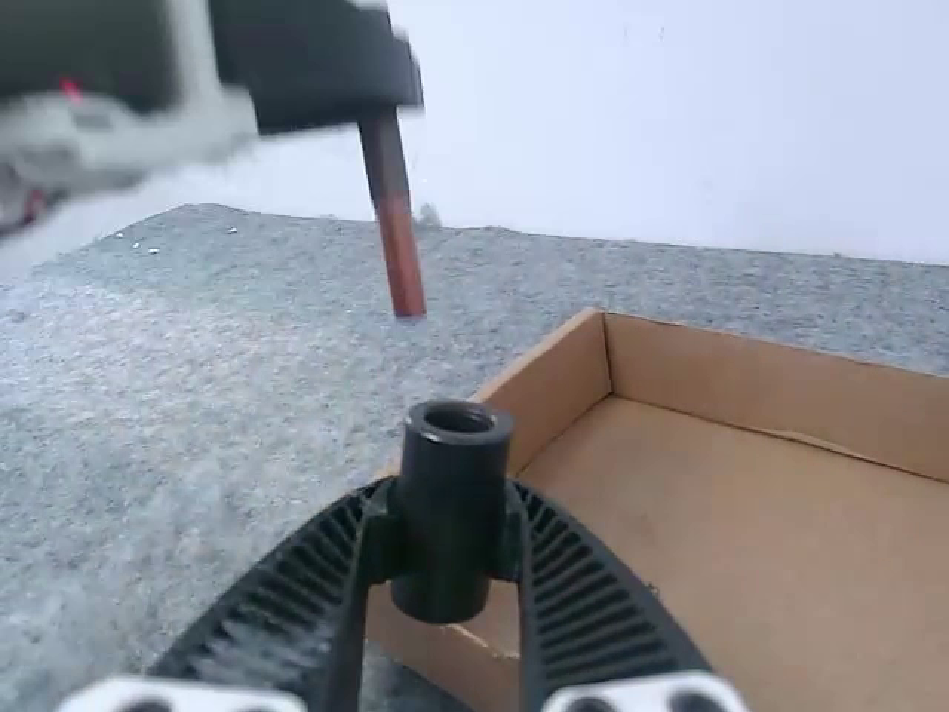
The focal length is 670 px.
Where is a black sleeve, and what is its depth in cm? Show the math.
Location: (450, 512)
Opposite edges: (437, 624), (460, 401)
Span in the image = √((460 - 437)² + (624 - 401)²) = 224 px
Physical span ≈ 3.8 cm
Depth = focal length · physical span / span in the image = 670 · 3.8 / 224 = 11.4 cm
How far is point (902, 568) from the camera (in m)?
0.19
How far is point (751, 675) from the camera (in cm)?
16.9
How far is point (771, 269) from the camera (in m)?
0.37
